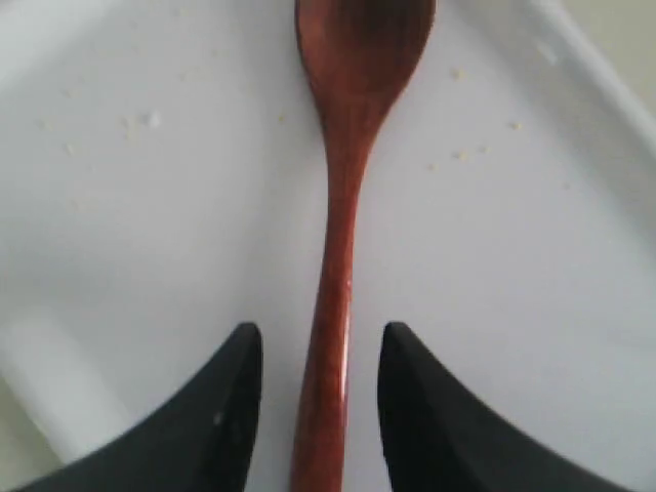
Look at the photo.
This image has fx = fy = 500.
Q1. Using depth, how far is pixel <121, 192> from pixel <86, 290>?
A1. 3.1 centimetres

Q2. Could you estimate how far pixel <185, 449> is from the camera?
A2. 6.8 centimetres

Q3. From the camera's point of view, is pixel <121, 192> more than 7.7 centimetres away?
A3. yes

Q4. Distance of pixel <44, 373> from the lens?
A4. 14.4 centimetres

